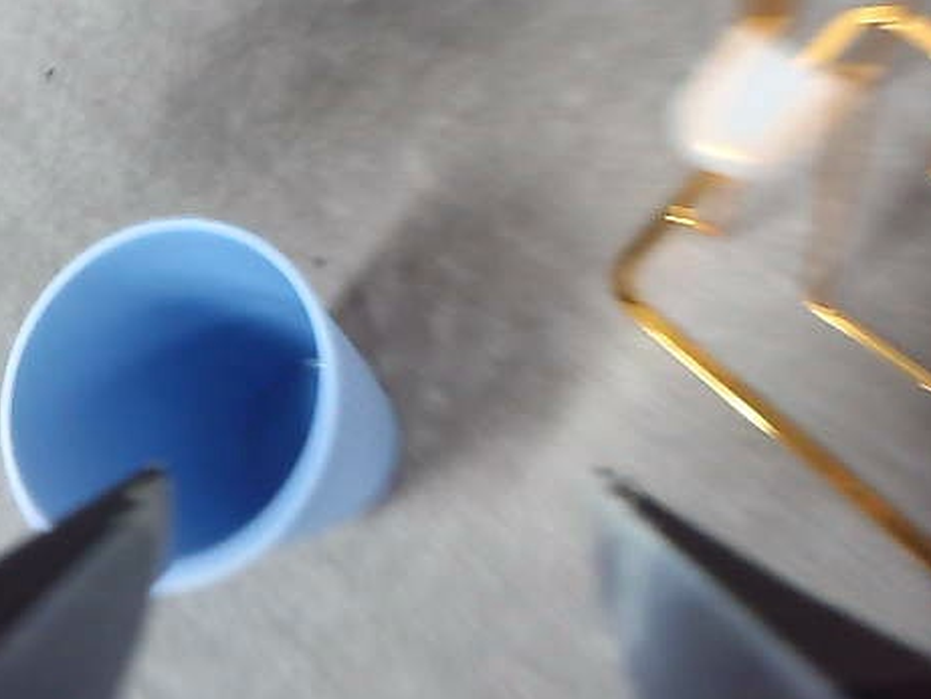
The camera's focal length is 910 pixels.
> How far is the blue cup from me, looking through this camera? Use m.
~0.266 m
> How wide do my fingers need to spread to hold the blue cup? Use m.
~0.083 m
